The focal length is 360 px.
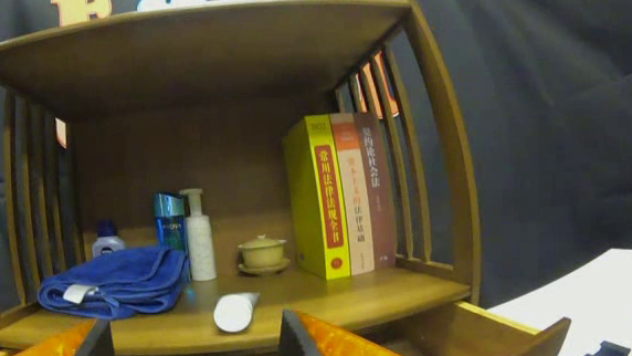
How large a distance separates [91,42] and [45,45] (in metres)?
0.058

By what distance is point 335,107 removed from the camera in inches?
29.40

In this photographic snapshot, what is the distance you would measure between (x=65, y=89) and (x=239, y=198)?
1.252 feet

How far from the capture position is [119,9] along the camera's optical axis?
0.973 m

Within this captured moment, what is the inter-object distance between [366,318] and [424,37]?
38.2 cm

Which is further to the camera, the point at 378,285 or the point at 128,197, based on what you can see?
the point at 128,197

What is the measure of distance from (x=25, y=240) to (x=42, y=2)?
1.161 meters

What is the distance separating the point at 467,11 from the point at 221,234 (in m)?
1.468

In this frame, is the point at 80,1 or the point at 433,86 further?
the point at 80,1

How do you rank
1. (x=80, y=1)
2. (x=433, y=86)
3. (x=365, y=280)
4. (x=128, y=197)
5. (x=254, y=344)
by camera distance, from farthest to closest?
(x=80, y=1)
(x=128, y=197)
(x=365, y=280)
(x=433, y=86)
(x=254, y=344)

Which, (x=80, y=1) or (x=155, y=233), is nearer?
(x=155, y=233)

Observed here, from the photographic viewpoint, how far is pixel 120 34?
34.9 centimetres

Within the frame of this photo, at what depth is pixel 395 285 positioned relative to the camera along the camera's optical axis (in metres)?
0.460

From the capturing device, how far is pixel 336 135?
0.552m

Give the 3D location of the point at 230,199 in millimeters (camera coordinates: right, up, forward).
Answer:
(-158, -46, 659)

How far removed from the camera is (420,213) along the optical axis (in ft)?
1.672

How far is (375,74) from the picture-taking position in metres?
0.574

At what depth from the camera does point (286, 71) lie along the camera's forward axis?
23.40 inches

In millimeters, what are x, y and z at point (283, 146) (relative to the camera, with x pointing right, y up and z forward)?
(-62, 70, 702)

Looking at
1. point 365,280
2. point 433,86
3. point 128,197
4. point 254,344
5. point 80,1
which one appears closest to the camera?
point 254,344

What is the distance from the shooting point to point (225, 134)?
677 millimetres

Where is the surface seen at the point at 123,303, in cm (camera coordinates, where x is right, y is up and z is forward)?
(-21.6, -17.5, 35.8)

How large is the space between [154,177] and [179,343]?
41.4cm
